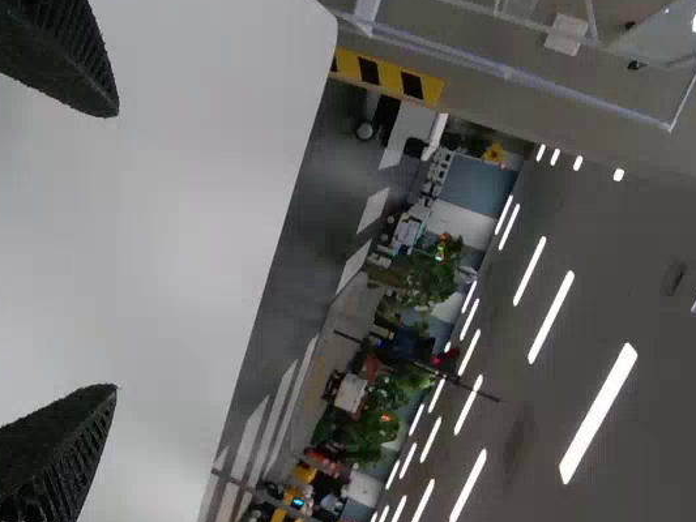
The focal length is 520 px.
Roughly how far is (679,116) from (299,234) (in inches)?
108.50

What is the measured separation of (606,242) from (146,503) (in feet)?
19.16

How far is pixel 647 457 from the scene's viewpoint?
3.32 metres

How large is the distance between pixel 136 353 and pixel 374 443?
37.455 ft

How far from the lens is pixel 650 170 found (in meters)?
2.02

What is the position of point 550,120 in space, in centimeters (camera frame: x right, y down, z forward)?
(76.3, -53.2, 195.4)

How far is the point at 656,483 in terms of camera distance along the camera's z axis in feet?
10.29

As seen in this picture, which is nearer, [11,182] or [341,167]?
[11,182]

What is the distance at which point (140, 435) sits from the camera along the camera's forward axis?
0.47 m

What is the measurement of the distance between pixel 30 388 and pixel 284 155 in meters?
0.34

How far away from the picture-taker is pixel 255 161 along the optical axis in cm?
48.6

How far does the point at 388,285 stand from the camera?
9180mm

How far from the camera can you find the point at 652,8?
5.910 ft

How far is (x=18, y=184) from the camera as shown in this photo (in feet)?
0.75

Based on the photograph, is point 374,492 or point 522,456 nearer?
point 522,456

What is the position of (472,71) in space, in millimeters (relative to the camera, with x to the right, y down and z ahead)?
(477, -734, 1978)

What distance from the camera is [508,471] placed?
19.339 ft

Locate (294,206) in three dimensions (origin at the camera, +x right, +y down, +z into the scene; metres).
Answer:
(-0.388, -0.393, 3.689)

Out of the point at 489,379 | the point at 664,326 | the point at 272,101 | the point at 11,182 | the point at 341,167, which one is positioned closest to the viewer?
the point at 11,182

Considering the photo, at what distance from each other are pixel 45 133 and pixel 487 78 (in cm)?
197.4

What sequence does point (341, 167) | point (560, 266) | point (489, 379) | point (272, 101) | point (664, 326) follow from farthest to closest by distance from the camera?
point (489, 379) > point (560, 266) > point (341, 167) > point (664, 326) > point (272, 101)

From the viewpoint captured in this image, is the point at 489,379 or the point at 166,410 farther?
the point at 489,379

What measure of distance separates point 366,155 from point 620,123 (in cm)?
379.1
